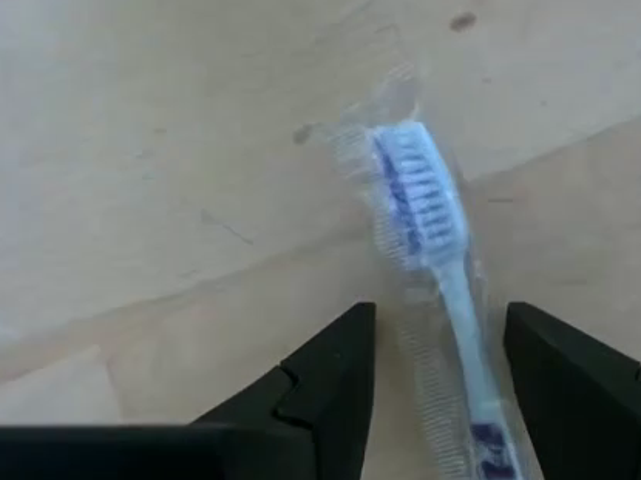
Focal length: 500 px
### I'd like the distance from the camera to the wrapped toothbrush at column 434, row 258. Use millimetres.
About 102 mm

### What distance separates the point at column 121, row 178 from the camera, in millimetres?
About 122 mm

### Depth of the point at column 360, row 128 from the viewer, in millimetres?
About 114 mm

